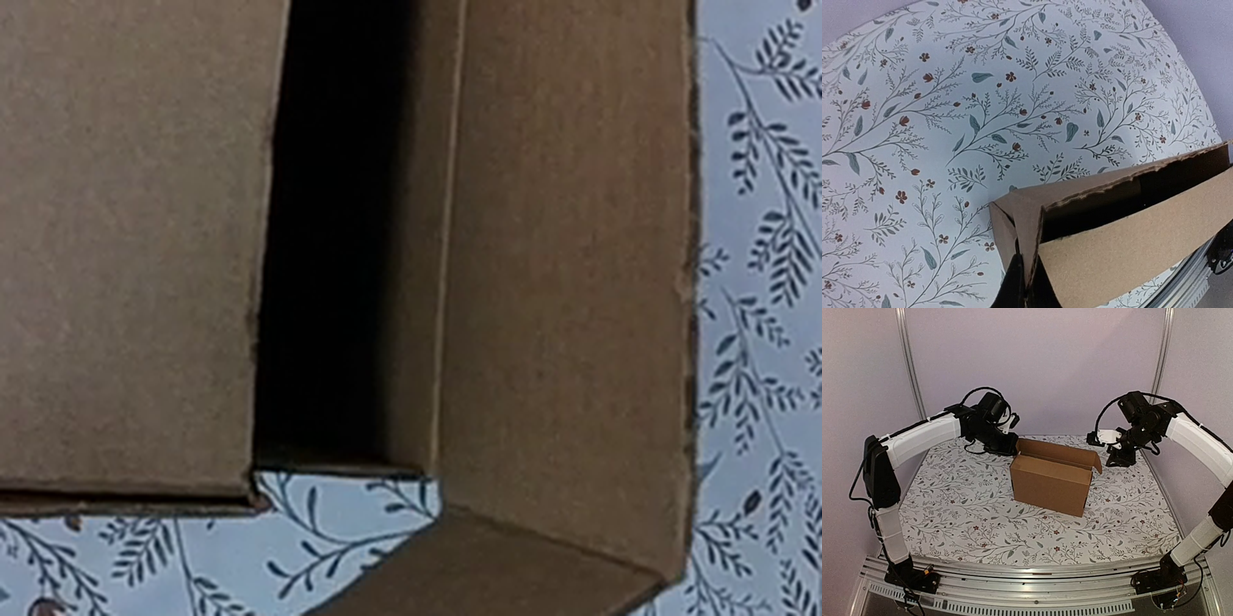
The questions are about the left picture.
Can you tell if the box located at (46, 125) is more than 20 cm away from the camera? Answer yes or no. No
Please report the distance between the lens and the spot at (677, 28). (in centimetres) 8.0 cm
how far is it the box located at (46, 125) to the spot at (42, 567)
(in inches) 8.2 in
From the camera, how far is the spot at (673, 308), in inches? 3.0 in
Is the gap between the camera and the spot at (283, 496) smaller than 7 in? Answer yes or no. No
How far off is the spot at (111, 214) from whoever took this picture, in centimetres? 11.6 cm
